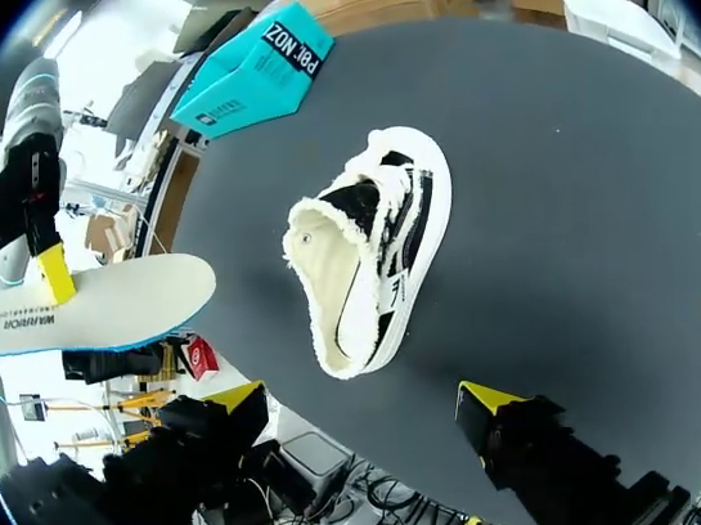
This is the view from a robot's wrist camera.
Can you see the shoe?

Yep

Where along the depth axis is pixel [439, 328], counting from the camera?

24.4 centimeters

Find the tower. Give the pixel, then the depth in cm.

I can't find the tower in this picture.

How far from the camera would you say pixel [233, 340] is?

40.3 centimeters

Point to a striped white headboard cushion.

I can't find the striped white headboard cushion in this picture.

